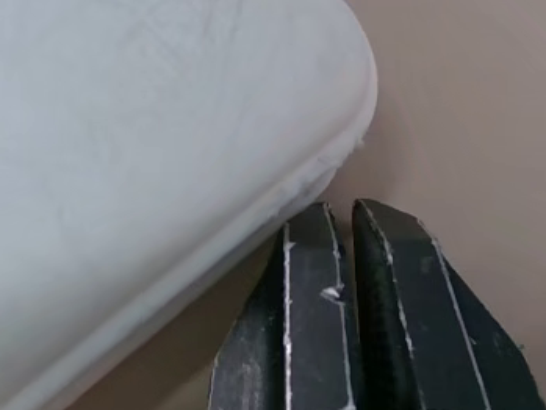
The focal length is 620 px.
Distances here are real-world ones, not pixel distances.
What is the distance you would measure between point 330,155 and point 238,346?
30 mm

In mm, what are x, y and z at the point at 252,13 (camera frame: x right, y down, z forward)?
(-3, -28, 87)

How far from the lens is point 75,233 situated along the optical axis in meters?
0.072

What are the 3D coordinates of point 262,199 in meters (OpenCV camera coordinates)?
(-0.001, -0.001, 0.080)

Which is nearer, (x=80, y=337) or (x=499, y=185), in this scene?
(x=80, y=337)

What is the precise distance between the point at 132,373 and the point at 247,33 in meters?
0.049

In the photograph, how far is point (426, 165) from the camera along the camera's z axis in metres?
0.103

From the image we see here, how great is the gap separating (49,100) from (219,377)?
0.041 metres

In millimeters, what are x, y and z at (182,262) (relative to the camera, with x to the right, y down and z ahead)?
(-11, 7, 76)

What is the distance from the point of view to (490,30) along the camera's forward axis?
0.383 feet

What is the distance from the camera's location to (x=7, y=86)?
79 mm

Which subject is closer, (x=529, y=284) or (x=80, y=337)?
(x=80, y=337)

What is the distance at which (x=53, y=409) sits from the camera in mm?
75

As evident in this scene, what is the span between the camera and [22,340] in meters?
0.068

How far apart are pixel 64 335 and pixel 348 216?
0.043 meters

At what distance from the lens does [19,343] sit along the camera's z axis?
6.8 cm

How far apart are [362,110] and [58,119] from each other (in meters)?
0.041

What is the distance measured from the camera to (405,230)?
76 millimetres

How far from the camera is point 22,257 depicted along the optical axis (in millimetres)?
70

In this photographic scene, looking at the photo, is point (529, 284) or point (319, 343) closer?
point (319, 343)
